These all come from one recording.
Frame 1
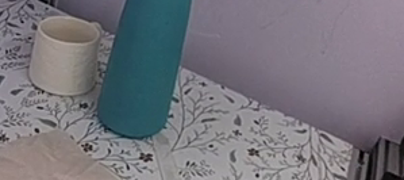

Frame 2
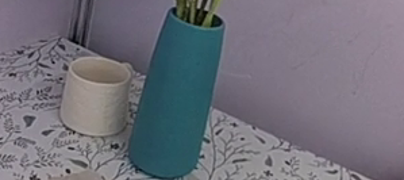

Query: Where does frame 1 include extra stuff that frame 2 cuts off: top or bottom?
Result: bottom
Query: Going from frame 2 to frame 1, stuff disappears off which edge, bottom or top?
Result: top
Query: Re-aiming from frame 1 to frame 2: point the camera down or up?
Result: up
